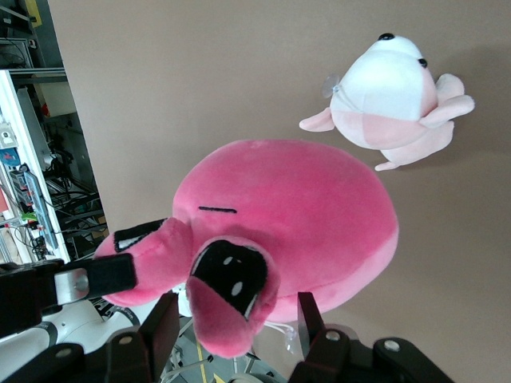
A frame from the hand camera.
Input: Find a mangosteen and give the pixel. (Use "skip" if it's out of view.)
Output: skip
Input: Point to any toy. (Use "skip" if it's out of view.)
Output: column 319, row 207
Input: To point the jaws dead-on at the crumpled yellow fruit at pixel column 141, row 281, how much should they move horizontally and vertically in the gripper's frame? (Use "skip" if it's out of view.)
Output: skip
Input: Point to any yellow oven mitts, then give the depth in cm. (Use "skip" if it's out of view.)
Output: skip
